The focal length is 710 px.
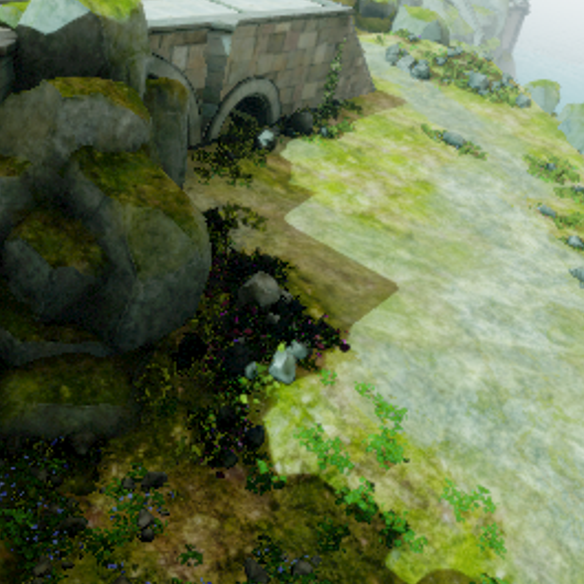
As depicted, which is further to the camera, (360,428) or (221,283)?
(221,283)

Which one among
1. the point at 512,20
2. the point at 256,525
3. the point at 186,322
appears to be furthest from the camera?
the point at 512,20

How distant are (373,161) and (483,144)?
7.93 meters

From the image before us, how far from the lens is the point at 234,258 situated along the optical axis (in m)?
19.5

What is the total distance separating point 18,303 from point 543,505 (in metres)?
12.6

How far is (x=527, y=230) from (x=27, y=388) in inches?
746

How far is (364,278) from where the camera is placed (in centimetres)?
2110

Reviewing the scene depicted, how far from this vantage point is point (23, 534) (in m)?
13.2

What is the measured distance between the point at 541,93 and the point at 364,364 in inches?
1316

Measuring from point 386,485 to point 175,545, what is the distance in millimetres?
4551

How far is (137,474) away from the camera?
1504 centimetres

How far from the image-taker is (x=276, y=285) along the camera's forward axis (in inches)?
724

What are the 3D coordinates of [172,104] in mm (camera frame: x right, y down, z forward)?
(-3314, -5269, 18992)

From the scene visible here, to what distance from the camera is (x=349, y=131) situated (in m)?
31.4

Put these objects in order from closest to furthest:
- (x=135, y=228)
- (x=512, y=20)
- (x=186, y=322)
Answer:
(x=135, y=228), (x=186, y=322), (x=512, y=20)

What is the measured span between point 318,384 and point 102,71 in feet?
31.6

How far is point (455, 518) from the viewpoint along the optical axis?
15.6 metres

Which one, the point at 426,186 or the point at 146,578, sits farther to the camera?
the point at 426,186

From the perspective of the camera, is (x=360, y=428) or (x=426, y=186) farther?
(x=426, y=186)

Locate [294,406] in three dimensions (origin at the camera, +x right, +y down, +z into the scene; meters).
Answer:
(0.03, 2.47, 16.30)

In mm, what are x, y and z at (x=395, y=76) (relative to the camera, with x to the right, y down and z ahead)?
(6082, -12834, 40484)

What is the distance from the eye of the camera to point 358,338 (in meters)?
18.6

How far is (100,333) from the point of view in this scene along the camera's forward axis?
16.4 m
